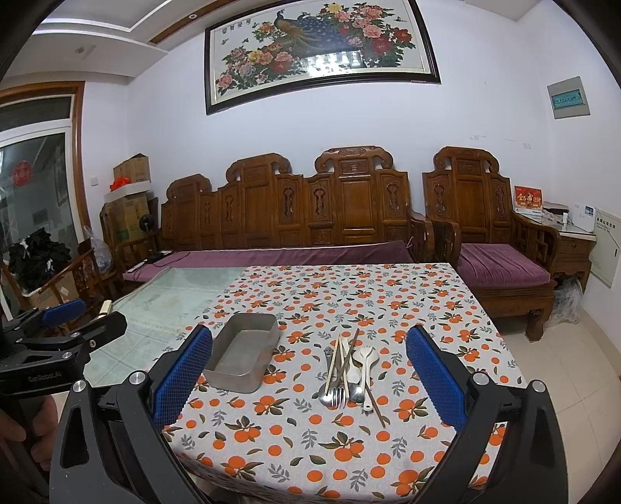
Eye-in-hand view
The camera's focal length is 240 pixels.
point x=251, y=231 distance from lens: 5.6 feet
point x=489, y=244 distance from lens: 4.1 feet
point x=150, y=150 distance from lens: 6.0 feet
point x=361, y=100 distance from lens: 4.3 feet
